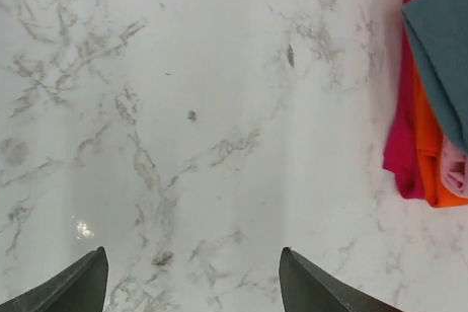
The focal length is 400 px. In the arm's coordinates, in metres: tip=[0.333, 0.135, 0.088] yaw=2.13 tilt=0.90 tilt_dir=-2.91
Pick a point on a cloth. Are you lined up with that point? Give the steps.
Cloth: at (400, 160)
Going straight down, the gripper lands at: (140, 240)
Gap right in the picture: about 0.190 m
Gap up in the picture: about 0.050 m
Picture right, in the arm's axes = (cos(yaw), sin(yaw)) = (cos(2.13), sin(2.13)) = (-0.531, 0.848)
Picture up, in the arm's axes = (-sin(yaw), cos(yaw)) = (-0.848, -0.531)
Move = gap right * picture right + gap up * picture up = 0.190 * (-0.531, 0.848) + 0.050 * (-0.848, -0.531) = (-0.143, 0.135) m
New position = tip + move = (0.333, 0.135) + (-0.143, 0.135) = (0.190, 0.270) m
Length of the move = sqrt((-0.143)^2 + 0.135^2) = 0.197 m
Lined up (within 0.02 m)? 0.197 >= 0.02, so no
